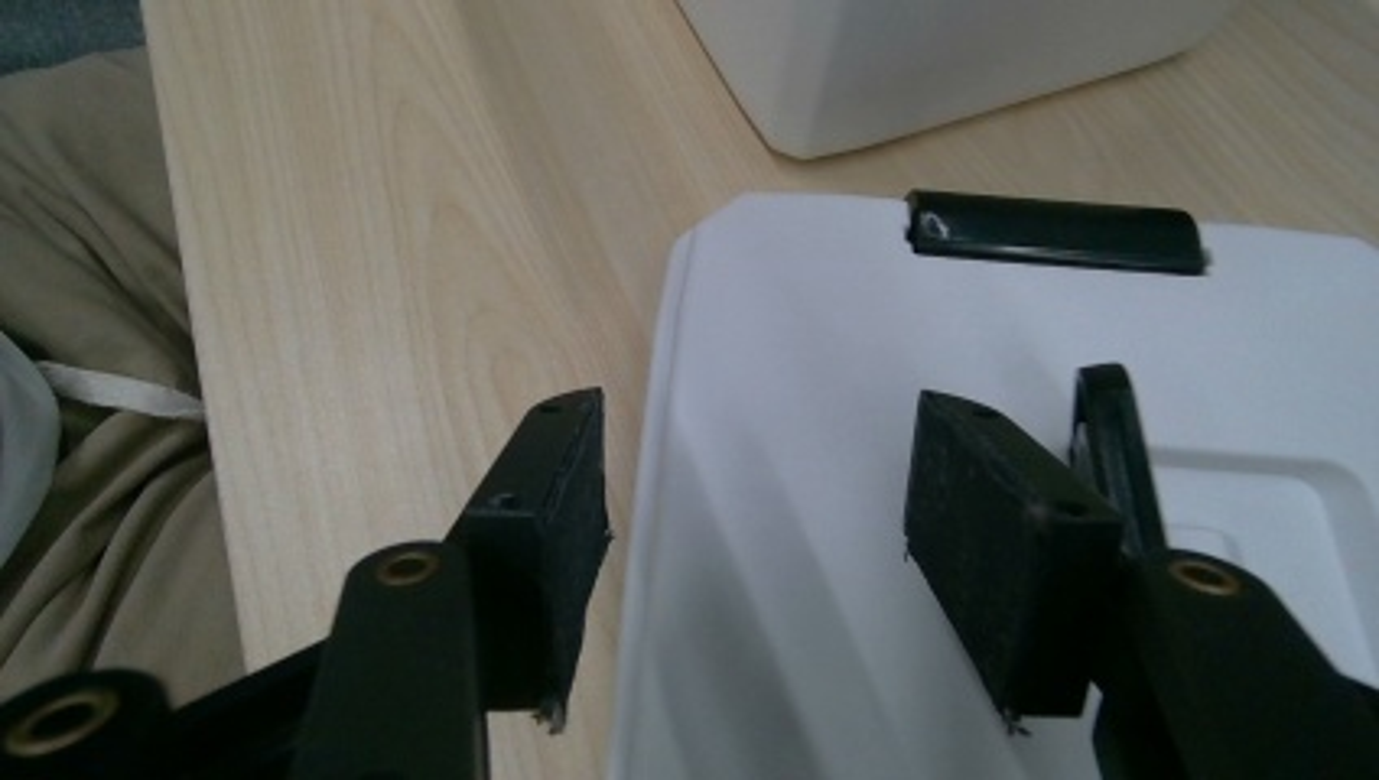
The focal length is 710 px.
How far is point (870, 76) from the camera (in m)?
0.18
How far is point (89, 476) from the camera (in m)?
0.26
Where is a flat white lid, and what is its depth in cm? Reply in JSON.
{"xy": [814, 326], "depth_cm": 15.4}
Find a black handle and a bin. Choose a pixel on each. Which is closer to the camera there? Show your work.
Black handle: pixel (1055, 229), depth ≈ 16.3 cm
Bin: pixel (948, 66), depth ≈ 18.9 cm
Depths: 16.3 < 18.9
Closer to the camera: black handle
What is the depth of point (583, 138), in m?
0.21
